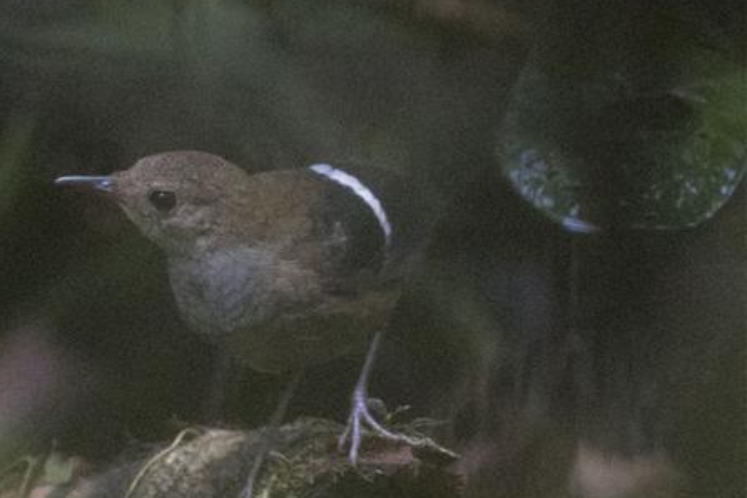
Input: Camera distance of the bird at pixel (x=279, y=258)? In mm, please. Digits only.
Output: 382
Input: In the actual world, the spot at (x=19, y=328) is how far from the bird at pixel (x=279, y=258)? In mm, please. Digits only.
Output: 63
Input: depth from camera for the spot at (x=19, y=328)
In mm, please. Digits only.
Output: 406
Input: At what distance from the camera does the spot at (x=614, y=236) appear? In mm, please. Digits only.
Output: 393
